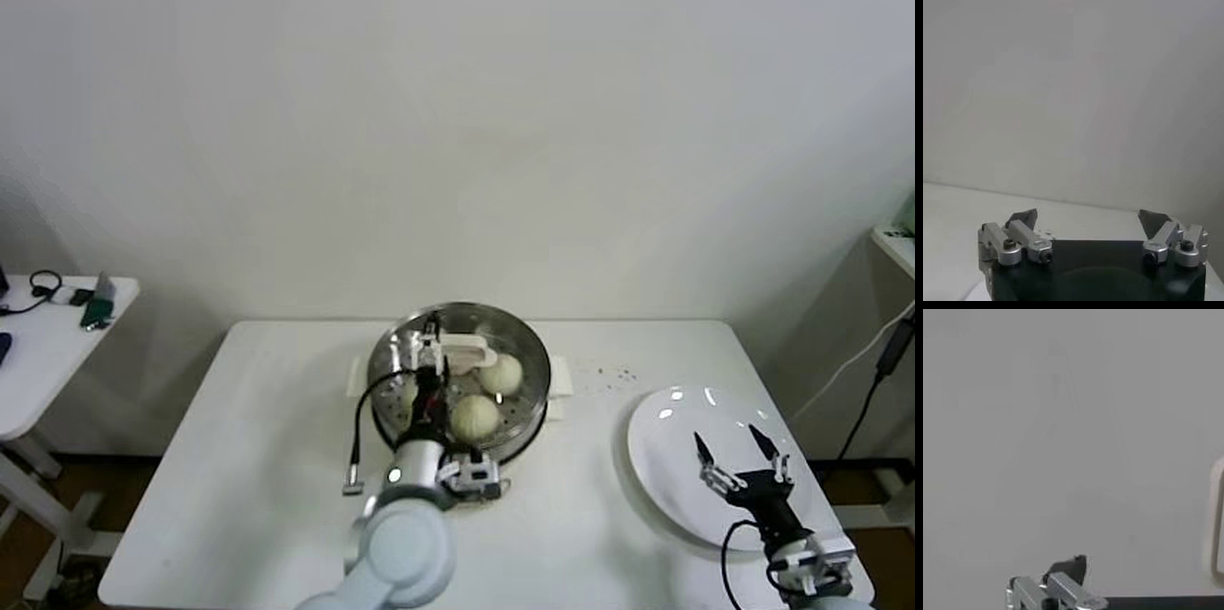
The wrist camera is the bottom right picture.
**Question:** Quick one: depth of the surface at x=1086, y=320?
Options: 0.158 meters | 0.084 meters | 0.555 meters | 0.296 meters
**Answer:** 0.555 meters

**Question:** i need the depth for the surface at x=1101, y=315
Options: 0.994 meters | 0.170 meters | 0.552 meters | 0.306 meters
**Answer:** 0.552 meters

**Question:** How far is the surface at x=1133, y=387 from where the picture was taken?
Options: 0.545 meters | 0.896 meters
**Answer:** 0.545 meters

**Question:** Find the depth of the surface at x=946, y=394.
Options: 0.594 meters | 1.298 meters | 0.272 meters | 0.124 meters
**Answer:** 0.594 meters

